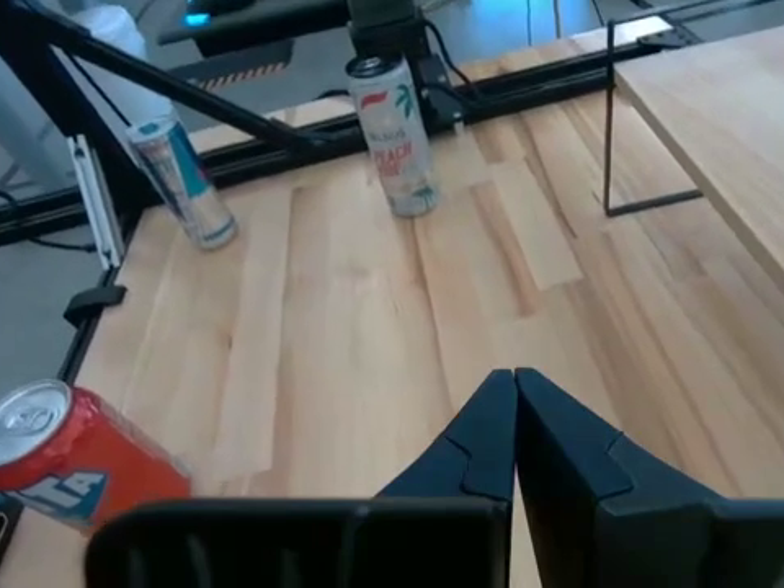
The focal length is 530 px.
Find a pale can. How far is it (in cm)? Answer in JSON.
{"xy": [383, 90], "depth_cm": 45.7}
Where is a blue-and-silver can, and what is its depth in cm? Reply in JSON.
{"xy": [162, 144], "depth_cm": 49.7}
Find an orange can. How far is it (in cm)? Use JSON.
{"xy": [59, 451], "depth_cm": 28.5}
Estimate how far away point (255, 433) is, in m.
0.407
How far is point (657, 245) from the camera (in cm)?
47.3
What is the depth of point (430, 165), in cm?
53.1
